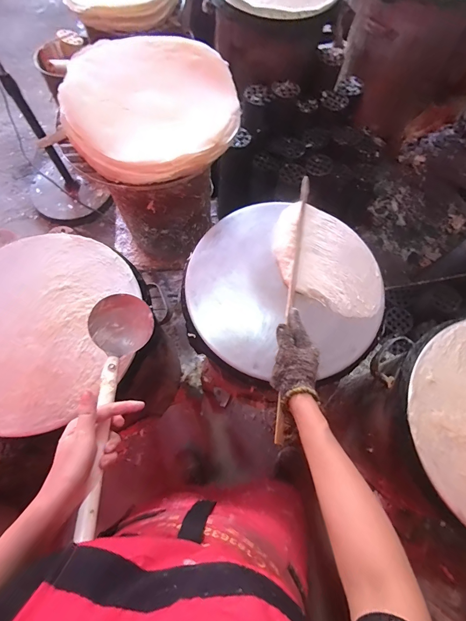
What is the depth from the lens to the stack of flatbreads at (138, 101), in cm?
72.1
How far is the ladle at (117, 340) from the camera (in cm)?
43.7
